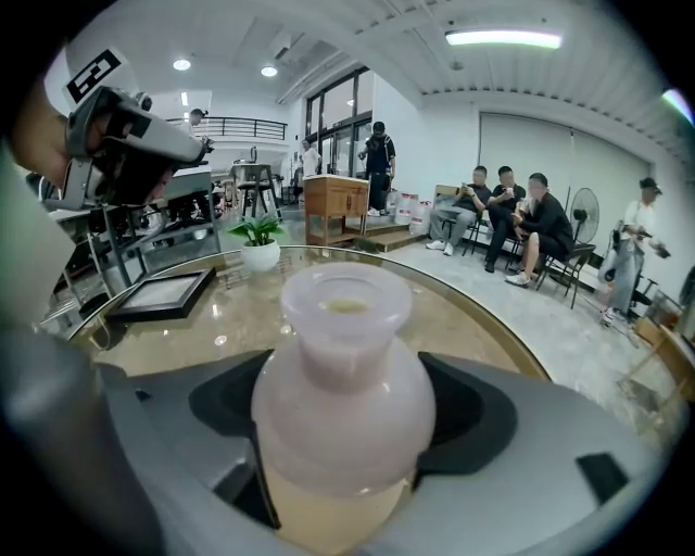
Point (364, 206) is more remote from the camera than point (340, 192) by 0.3 m.
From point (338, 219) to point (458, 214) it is 1.5 m.
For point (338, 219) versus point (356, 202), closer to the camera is point (356, 202).
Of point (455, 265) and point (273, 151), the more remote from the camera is point (273, 151).
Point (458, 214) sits 1.7 m from the camera.
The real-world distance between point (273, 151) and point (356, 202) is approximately 6.8 m.
